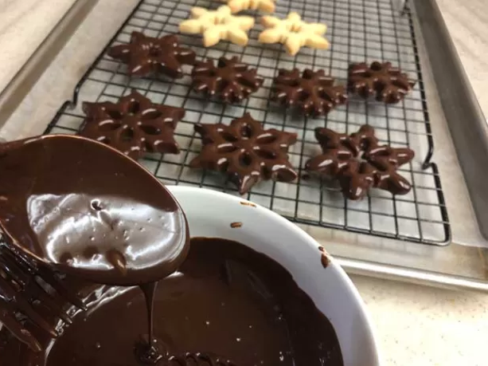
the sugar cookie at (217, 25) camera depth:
655 mm
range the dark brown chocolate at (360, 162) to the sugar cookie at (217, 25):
189 mm
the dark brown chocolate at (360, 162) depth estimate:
543 mm
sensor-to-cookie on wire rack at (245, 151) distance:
539 mm
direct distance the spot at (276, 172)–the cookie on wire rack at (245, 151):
27 mm
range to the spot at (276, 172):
527 mm
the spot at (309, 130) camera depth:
589 mm
